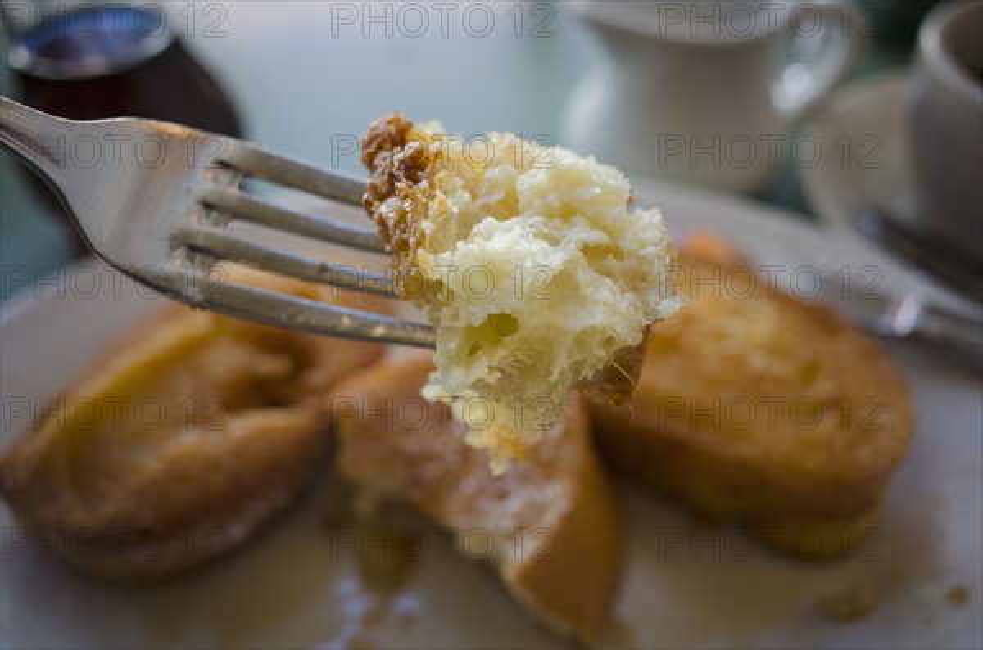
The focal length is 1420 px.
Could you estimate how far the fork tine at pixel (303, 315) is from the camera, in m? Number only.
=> 0.243
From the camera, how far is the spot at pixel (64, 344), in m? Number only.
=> 0.308
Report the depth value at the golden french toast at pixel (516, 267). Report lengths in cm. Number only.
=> 21.2
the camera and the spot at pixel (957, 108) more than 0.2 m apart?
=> Yes
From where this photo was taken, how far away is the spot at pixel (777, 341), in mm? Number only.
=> 299
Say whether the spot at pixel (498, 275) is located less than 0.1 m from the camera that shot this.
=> No
